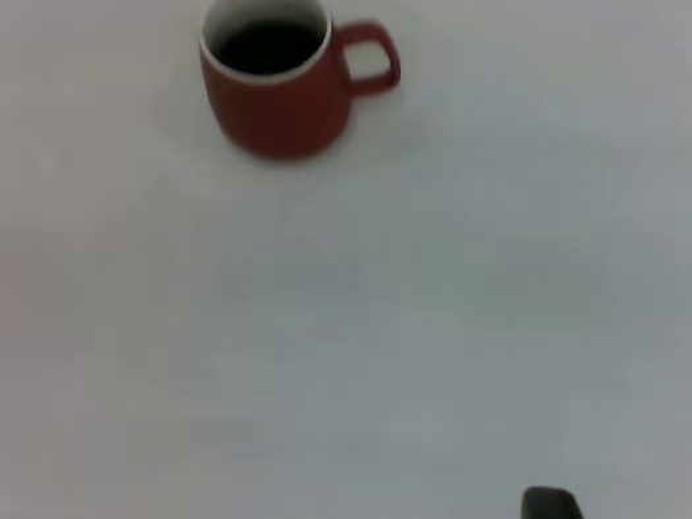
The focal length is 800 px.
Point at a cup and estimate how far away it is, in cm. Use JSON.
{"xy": [277, 104], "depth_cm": 50.2}
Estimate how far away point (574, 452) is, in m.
0.49
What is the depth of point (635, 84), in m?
0.60
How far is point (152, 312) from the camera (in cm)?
52.3
